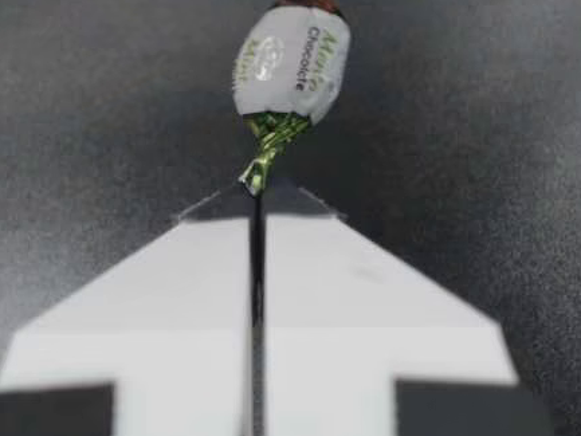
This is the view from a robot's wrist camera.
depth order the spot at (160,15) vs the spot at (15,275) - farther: the spot at (160,15)
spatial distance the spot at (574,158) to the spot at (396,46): 0.102 meters
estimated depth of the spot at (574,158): 0.383 meters
